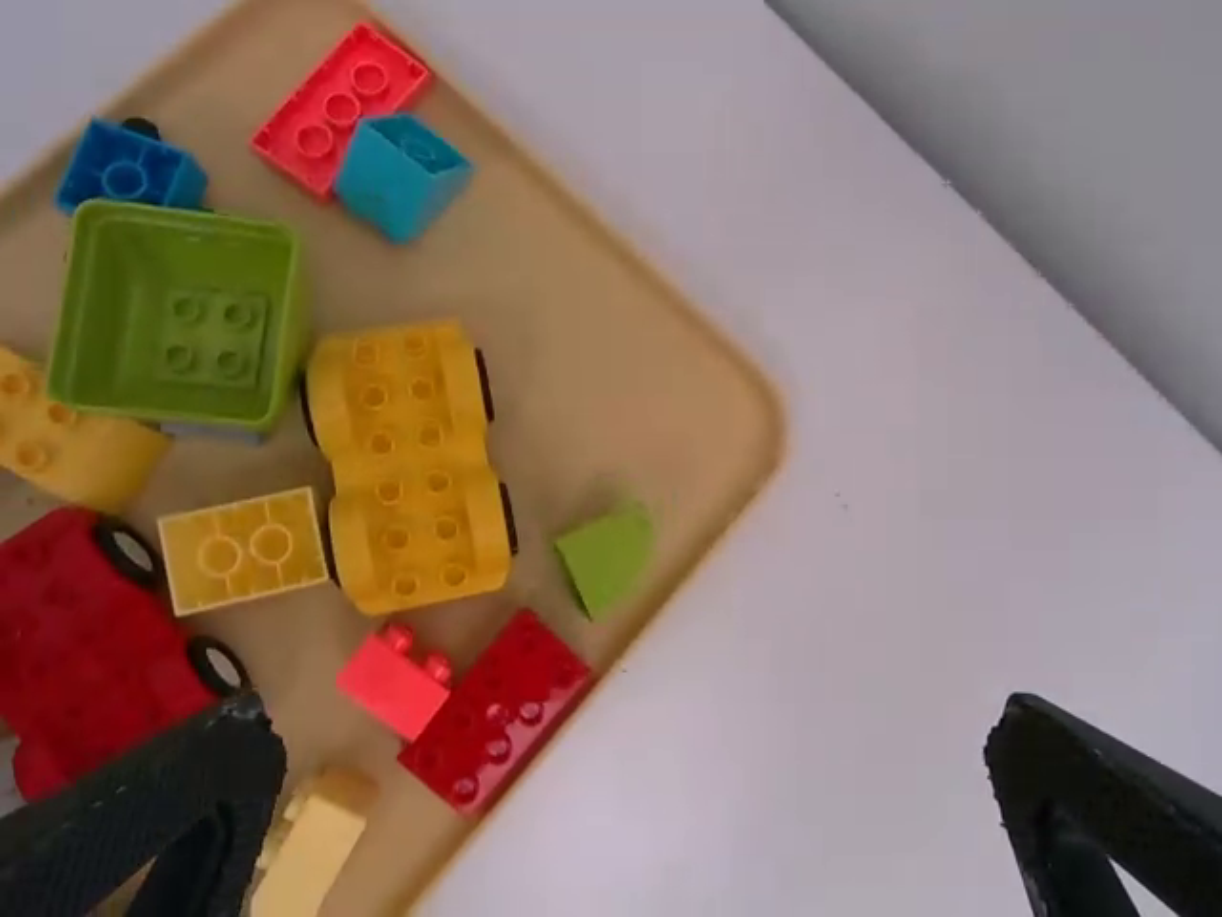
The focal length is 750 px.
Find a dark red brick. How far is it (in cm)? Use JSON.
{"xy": [497, 711], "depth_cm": 25.3}
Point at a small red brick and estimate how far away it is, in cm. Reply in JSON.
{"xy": [398, 679], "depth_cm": 23.7}
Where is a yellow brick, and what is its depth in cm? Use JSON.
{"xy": [243, 553], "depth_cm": 24.2}
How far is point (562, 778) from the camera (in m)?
0.275
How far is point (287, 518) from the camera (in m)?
0.246
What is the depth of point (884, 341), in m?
0.321
